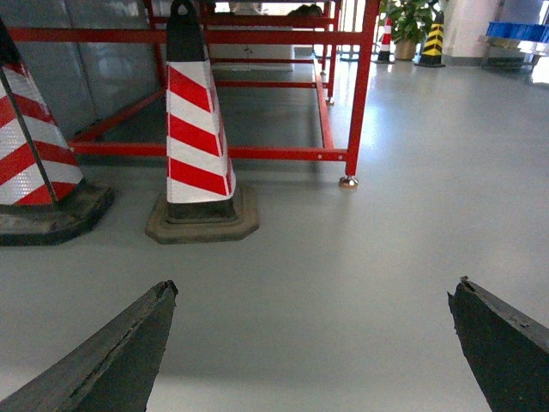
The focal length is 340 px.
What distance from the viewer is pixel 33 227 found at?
1.035 m

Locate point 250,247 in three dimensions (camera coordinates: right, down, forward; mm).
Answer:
(-91, 105, 1054)

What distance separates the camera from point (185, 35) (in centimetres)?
90.1

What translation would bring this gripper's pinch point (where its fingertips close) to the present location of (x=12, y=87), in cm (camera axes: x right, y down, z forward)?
(-74.9, -37.3, 83.8)

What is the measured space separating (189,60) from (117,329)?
0.979m

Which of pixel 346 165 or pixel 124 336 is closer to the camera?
pixel 124 336

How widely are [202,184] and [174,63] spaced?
1.155ft

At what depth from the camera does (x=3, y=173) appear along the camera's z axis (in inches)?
39.86

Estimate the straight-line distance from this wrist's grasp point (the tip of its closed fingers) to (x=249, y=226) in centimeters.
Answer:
101.7

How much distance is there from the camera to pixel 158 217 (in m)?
1.144

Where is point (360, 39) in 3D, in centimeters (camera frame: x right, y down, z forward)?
(26.1, -56.9, 110.9)

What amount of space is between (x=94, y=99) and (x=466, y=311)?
6.937ft

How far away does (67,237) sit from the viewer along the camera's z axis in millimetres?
1067

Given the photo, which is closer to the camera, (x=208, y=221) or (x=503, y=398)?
(x=503, y=398)

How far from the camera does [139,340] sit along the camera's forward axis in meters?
0.082

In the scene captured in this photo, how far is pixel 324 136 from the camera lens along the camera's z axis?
1.519m

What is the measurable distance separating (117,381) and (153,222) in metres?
1.106

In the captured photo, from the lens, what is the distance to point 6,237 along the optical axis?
1.024m

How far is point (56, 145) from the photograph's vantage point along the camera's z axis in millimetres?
1082

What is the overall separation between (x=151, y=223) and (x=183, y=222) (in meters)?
0.107

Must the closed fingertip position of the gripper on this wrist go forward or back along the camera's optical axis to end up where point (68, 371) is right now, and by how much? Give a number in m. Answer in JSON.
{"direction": "back", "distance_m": 0.033}

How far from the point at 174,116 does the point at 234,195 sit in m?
0.332

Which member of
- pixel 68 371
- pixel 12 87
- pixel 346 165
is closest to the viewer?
pixel 68 371

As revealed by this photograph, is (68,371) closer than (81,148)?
Yes

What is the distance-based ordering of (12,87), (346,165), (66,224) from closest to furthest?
(12,87)
(66,224)
(346,165)

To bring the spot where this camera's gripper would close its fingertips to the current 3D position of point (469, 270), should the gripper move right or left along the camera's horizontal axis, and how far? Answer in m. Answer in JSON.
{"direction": "right", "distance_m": 0.530}

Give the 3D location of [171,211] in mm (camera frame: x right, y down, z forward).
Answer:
(-351, -7, 1100)
